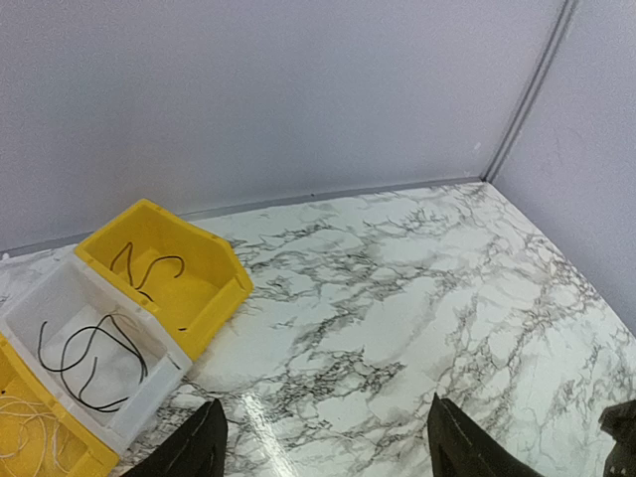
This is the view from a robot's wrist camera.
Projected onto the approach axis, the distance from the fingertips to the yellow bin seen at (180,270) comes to 29.4 centimetres.
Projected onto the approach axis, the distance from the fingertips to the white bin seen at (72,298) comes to 19.3 centimetres.
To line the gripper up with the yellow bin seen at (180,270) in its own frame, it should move 18.8 centimetres to the left and 11.3 centimetres down.
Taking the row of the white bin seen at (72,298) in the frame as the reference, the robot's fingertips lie below it.
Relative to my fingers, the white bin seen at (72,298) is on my left.
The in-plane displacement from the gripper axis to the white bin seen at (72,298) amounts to 29.3 centimetres to the left and 9.8 centimetres down.
